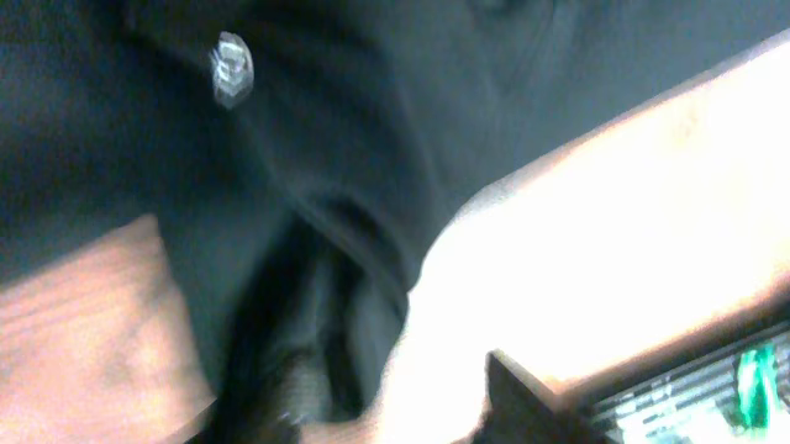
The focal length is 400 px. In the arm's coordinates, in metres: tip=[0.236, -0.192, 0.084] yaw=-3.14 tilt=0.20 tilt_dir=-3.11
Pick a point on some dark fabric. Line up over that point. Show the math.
Dark fabric: pixel (303, 189)
Where the gripper would land: (355, 210)
Error right in the image ≈ -0.022 m
Error up in the image ≈ 0.011 m
Image right, in the arm's axes = (cos(yaw), sin(yaw)) = (cos(-3.14), sin(-3.14)) = (-1.000, -0.002)
Image up, in the arm's axes = (-sin(yaw), cos(yaw)) = (0.002, -1.000)
Move = error right × image right + error up × image up = -0.022 × (-1.000, -0.002) + 0.011 × (0.002, -1.000) = (0.022, -0.011) m
Goal = tip + move = (0.236, -0.192) + (0.022, -0.011) = (0.258, -0.203) m
Distance to move = √(0.022² + (-0.011)²) = 0.025 m
Lined up before the move (within 0.02 m)? 0.025 ≥ 0.02, so no
